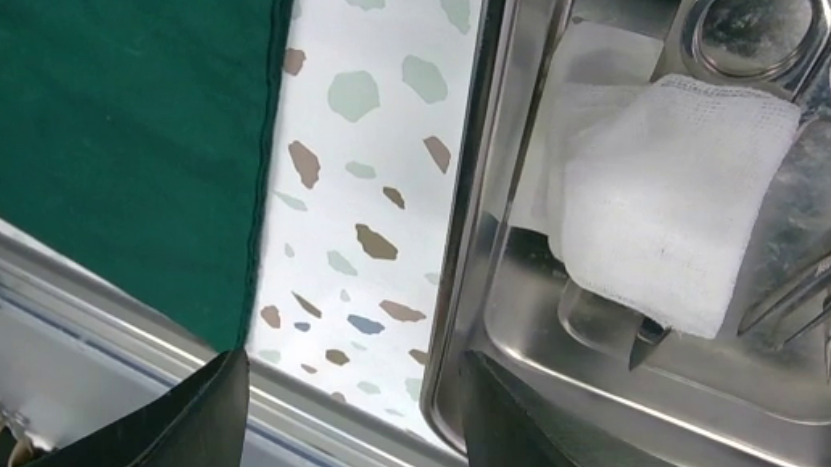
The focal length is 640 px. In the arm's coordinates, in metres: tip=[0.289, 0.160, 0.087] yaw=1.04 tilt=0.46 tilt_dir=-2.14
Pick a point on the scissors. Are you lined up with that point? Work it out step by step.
Scissors: pixel (802, 78)
Where the gripper would land: (468, 170)
Gap right in the picture ≈ 0.069 m
Gap up in the picture ≈ 0.054 m
Picture right, in the arm's axes = (cos(yaw), sin(yaw)) = (cos(1.04), sin(1.04)) = (0.506, 0.862)
Picture up, in the arm's axes = (-sin(yaw), cos(yaw)) = (-0.862, 0.506)
Move = gap right × picture right + gap up × picture up = 0.069 × (0.506, 0.862) + 0.054 × (-0.862, 0.506) = (-0.012, 0.087) m
New position = tip + move = (0.289, 0.160) + (-0.012, 0.087) = (0.277, 0.247) m
Length of the move = √((-0.012)² + 0.087²) = 0.088 m
Lined up (within 0.02 m)? 0.088 ≥ 0.02, so no
